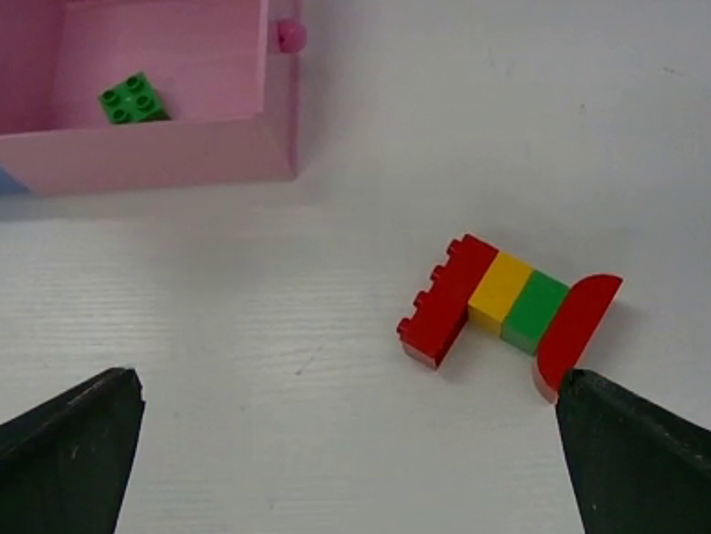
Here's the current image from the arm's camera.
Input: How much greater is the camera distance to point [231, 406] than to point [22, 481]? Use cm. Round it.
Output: 28 cm.
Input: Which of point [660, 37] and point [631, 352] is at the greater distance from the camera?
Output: Point [660, 37].
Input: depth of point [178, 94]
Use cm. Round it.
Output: 45 cm.
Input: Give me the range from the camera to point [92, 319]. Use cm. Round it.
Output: 41 cm.
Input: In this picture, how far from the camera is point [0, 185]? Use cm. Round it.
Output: 43 cm.
